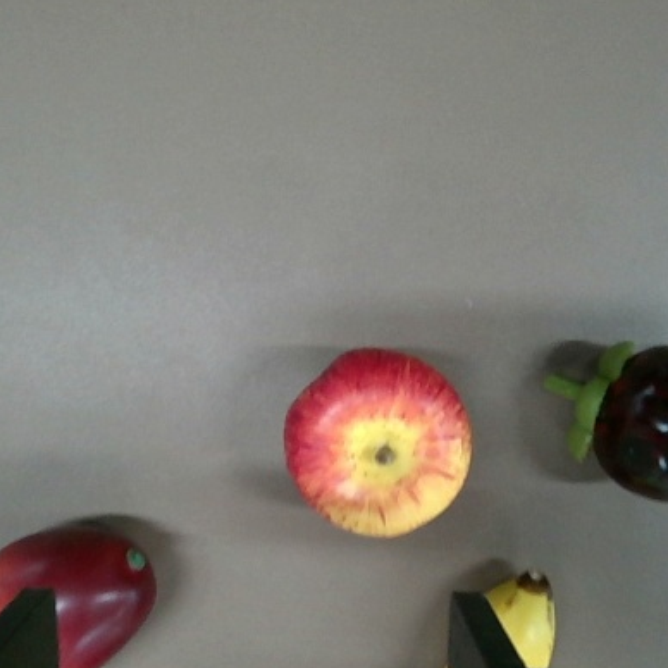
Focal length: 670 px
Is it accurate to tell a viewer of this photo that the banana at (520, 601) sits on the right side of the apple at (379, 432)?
yes
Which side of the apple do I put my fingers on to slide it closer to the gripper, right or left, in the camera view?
right
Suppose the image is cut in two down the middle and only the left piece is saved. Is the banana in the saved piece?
no
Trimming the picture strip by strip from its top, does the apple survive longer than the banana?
no
